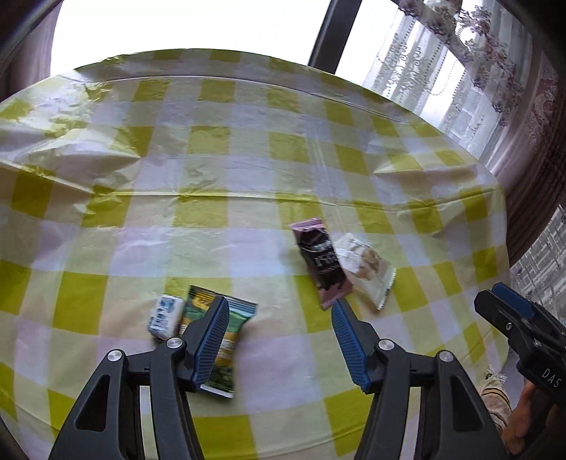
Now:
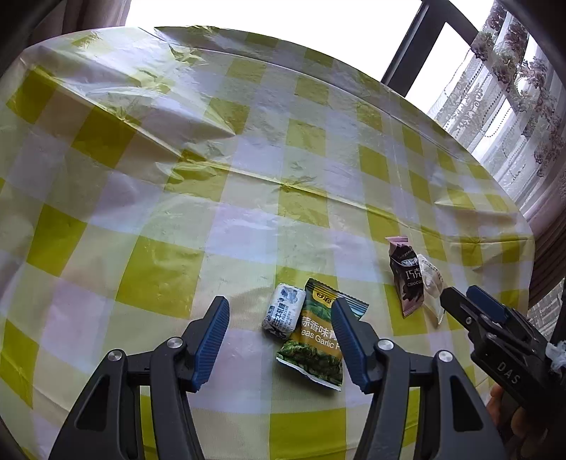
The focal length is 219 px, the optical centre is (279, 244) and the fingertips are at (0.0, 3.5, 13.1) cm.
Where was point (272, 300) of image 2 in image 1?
[153, 311]
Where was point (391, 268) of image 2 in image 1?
[303, 256]
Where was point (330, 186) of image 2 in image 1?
[233, 183]
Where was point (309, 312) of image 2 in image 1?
[186, 319]
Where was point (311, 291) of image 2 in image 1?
[193, 298]
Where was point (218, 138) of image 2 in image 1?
[123, 166]
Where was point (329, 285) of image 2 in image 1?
[211, 289]
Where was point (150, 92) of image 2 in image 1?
[62, 141]
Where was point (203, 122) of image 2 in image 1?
[108, 155]
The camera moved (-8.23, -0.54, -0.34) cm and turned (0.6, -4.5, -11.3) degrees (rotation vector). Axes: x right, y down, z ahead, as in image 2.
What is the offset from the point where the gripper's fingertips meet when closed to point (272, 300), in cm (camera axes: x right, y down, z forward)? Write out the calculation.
Match in image 1: (153, 311)
Lens distortion: too large to triangulate
Depth ≈ 14.2 cm
Right of the camera = (x − centre x) × depth ÷ focal length = (272 − 279) × 14.2 ÷ 219 = -0.5 cm
Down from the camera = (y − centre y) × depth ÷ focal length = (300 − 244) × 14.2 ÷ 219 = 3.6 cm
From the fingertips = (right, down, depth) − fingertips = (-0.5, 3.6, 14.2) − (0.0, 3.5, 13.1) = (-0.5, 0.1, 1.1) cm
Is that point where the fingertips would close? maybe
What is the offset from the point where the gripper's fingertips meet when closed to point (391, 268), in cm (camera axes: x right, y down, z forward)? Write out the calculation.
Match in image 1: (303, 256)
Lens distortion: too large to triangulate
Depth ≈ 20.7 cm
Right of the camera ≈ 11.8 cm
Down from the camera ≈ 2.5 cm
From the fingertips = (right, down, depth) − fingertips = (11.8, 2.5, 20.7) − (0.0, 3.5, 13.1) = (11.8, -1.0, 7.6) cm
Is that point where the fingertips would close? no
